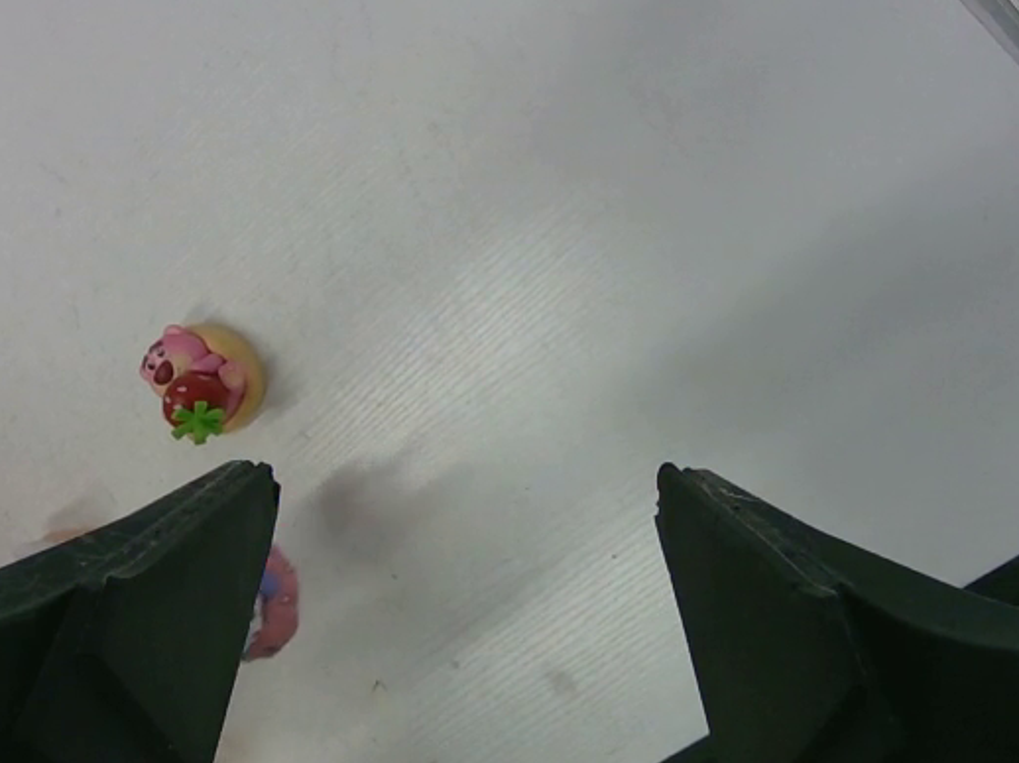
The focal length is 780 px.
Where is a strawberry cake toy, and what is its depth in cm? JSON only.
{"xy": [205, 372], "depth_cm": 38.7}
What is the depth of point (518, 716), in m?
0.392
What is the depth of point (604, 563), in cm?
37.5
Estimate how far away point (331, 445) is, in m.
0.411
